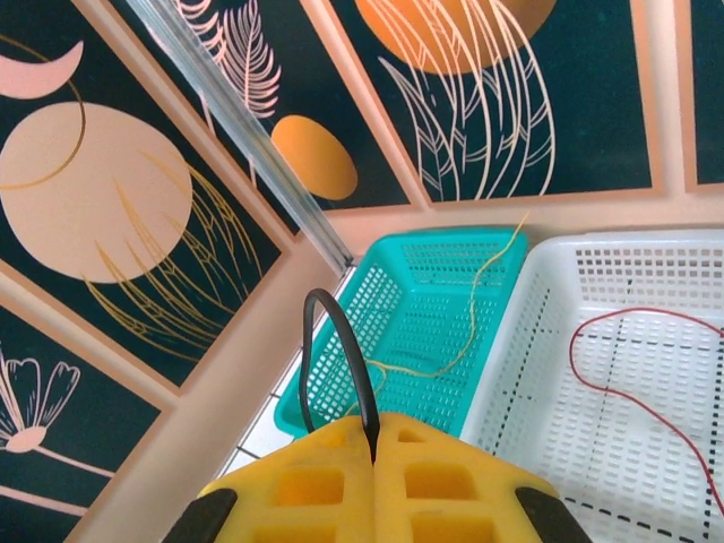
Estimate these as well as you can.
1. Which is more close to camera, the spot at (x=516, y=474) or the spot at (x=318, y=386)?
1: the spot at (x=318, y=386)
2: the spot at (x=516, y=474)
2
2. Which is more close to camera, the spot at (x=508, y=446) or the spot at (x=222, y=348)?
1: the spot at (x=222, y=348)
2: the spot at (x=508, y=446)
2
3. Which is more close to camera, the spot at (x=628, y=48) or the spot at (x=231, y=102)?
1: the spot at (x=628, y=48)
2: the spot at (x=231, y=102)
1
4. Find the distance between the spot at (x=494, y=165) and the camera.
1: 30.5 cm
2: 86.8 cm
3: 61.3 cm
4: 43.3 cm
3
5. Kindly provide the distance between the spot at (x=516, y=474) and the spot at (x=494, y=165).
1: 28.0 cm
2: 127.5 cm
3: 59.8 cm
4: 272.1 cm
3
6. If you stretched a string from the spot at (x=231, y=102) straight to the spot at (x=318, y=386), how long would it be?
1: 76.4 cm
2: 49.0 cm
2
